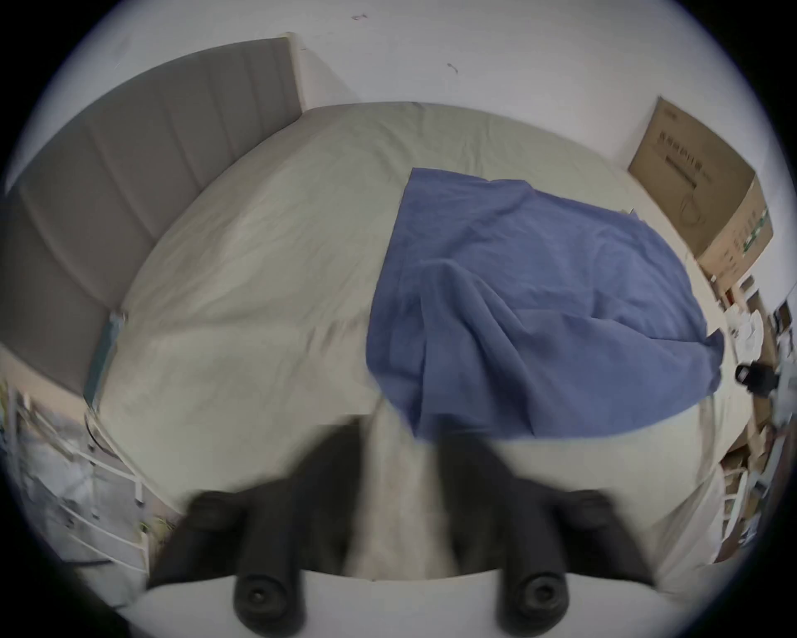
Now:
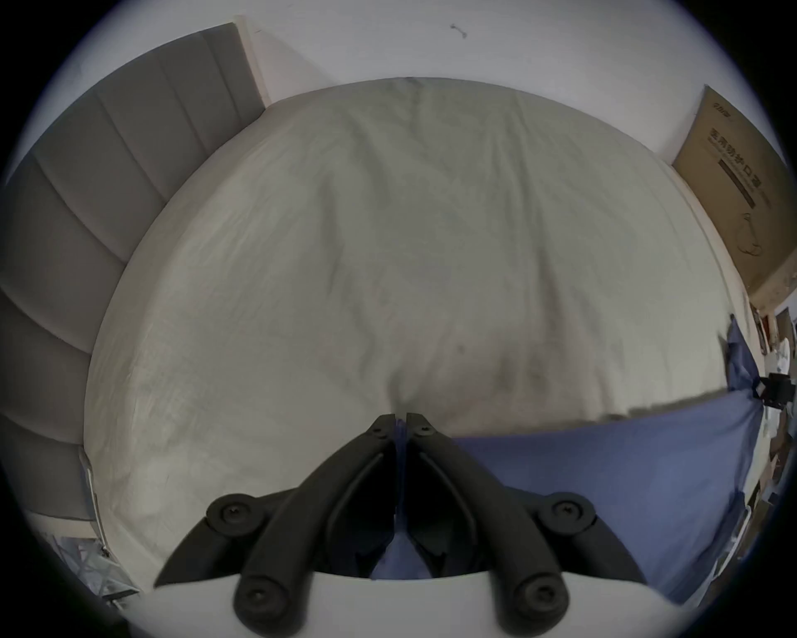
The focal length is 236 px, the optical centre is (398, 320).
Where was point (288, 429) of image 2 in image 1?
[374, 212]
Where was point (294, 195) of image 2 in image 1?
[363, 153]
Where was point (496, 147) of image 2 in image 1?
[467, 145]
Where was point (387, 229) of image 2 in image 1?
[414, 166]
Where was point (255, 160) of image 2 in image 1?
[324, 138]
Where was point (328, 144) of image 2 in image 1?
[375, 136]
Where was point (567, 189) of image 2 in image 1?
[504, 163]
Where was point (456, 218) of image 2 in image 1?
[444, 166]
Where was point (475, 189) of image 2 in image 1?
[453, 159]
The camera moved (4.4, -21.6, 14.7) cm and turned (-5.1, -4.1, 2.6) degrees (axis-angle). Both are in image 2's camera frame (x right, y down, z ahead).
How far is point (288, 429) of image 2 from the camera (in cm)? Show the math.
Same point in image 1: (374, 212)
Lens distortion: too large to triangulate
Depth ≈ 11.3 cm
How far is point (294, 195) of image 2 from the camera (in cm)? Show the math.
Same point in image 1: (363, 153)
Lens distortion: too large to triangulate
Depth ≈ 19.1 cm
